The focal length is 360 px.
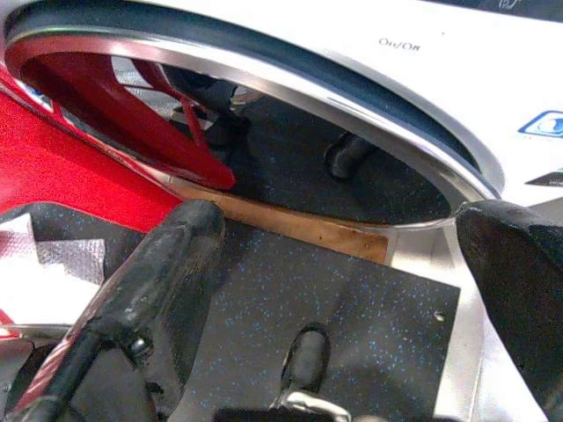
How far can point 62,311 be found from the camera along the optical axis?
2.168 ft

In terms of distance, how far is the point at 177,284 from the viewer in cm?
6.4

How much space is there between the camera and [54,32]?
0.20 meters

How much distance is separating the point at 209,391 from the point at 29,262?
42.7 centimetres

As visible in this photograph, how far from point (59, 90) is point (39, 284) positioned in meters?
0.52

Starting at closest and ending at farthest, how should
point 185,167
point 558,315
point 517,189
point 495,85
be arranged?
point 558,315
point 495,85
point 517,189
point 185,167

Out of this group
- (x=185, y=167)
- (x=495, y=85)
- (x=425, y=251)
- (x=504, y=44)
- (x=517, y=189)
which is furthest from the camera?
(x=425, y=251)

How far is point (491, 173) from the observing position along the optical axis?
23.9cm

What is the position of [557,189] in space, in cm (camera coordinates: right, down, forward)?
(20.2, -1.3, 25.9)

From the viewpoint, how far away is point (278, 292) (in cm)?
64.8

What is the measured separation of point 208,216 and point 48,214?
0.76m

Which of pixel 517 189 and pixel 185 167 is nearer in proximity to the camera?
pixel 517 189

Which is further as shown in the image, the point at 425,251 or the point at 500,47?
the point at 425,251

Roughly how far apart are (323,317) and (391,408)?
0.629ft

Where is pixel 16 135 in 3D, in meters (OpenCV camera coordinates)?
(-0.212, -0.056, 0.276)

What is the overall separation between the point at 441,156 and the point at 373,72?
63mm

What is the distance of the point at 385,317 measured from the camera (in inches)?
24.93

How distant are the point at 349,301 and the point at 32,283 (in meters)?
0.60

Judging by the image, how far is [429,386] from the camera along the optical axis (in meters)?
0.62

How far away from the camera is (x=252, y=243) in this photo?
2.190 feet

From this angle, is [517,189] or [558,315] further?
[517,189]

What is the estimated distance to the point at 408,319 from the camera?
2.072 feet

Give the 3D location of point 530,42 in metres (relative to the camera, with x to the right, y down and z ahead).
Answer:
(0.087, -0.058, 0.125)
